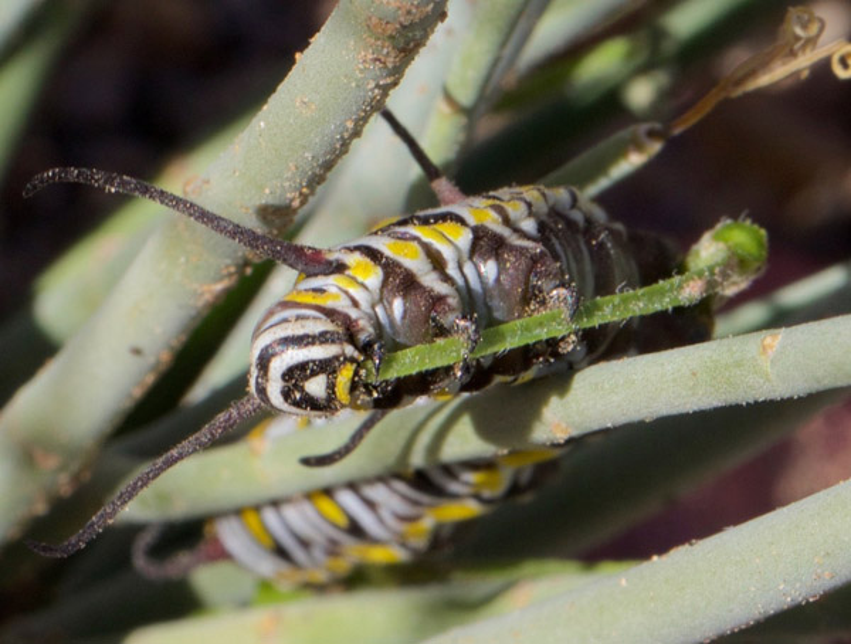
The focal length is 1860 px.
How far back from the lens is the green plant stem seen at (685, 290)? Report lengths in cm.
About 7.3 cm.
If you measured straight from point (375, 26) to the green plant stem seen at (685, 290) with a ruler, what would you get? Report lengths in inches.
Best guess: 0.7 in.
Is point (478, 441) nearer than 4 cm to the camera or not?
no
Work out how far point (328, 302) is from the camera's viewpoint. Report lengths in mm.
Point (328, 302) sits about 69 mm away.
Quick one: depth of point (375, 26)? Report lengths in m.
0.065 m.
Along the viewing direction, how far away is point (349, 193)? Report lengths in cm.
About 9.6 cm from the camera.
